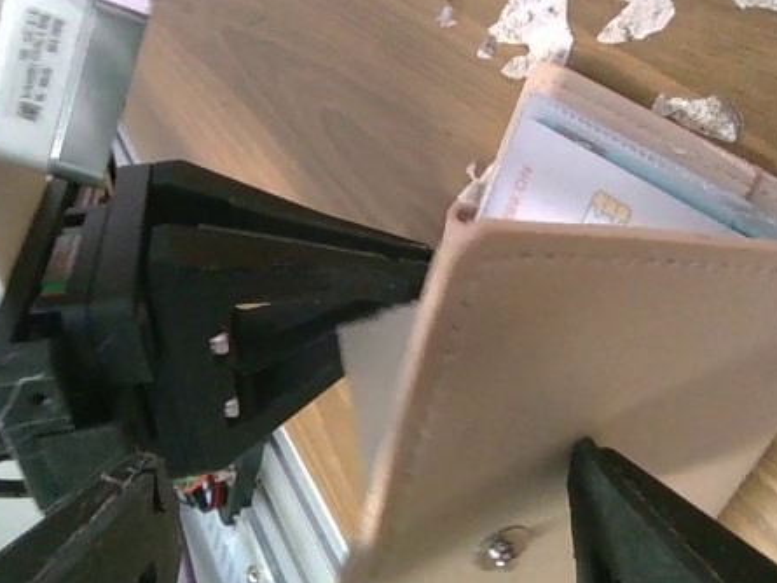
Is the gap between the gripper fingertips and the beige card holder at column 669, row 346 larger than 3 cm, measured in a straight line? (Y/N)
Y.
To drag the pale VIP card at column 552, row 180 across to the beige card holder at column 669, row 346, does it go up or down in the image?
Down.
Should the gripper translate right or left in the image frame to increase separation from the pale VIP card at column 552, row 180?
Left.
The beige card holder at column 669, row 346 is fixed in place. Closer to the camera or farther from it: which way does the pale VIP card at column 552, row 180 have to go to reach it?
Closer.
